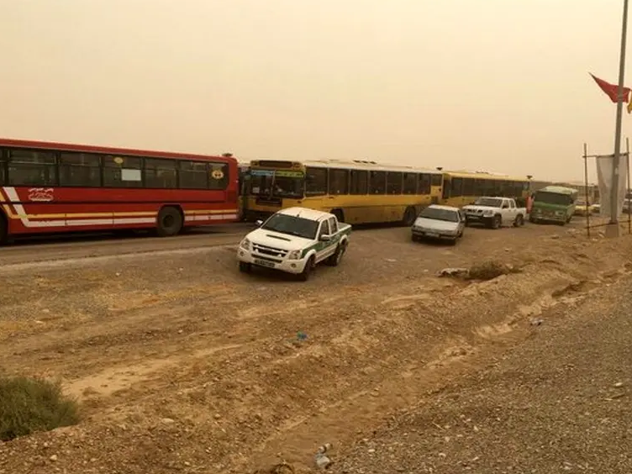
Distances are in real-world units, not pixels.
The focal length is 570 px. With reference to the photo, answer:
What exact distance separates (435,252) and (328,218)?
6.36 metres

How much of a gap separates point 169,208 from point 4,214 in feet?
19.3

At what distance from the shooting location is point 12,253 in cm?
1470

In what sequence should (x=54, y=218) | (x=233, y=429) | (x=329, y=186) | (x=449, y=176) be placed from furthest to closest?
(x=449, y=176) > (x=329, y=186) > (x=54, y=218) > (x=233, y=429)

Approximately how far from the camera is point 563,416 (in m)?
6.02

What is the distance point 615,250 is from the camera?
22506 mm

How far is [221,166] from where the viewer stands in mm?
22269

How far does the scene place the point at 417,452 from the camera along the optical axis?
5.44 meters

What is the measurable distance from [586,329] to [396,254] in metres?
9.94

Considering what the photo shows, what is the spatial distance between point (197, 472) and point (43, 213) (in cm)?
1373

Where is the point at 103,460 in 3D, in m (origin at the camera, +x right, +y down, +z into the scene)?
(-1.86, 1.96, 4.96)

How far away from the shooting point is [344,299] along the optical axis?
12797mm

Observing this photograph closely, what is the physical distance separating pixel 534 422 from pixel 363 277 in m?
9.90

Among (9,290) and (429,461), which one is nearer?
(429,461)

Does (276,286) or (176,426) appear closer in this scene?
(176,426)

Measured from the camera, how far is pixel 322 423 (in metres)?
6.74

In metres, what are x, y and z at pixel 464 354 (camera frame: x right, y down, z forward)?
(2.59, 2.05, 9.90)

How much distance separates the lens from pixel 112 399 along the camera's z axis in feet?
21.5

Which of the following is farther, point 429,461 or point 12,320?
point 12,320

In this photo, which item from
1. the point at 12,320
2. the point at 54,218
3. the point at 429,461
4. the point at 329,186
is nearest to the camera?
the point at 429,461

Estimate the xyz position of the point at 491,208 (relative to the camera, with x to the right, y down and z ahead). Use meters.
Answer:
(9.44, -1.56, 30.42)

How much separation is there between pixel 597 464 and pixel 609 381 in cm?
263

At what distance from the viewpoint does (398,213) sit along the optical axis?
29.2 metres
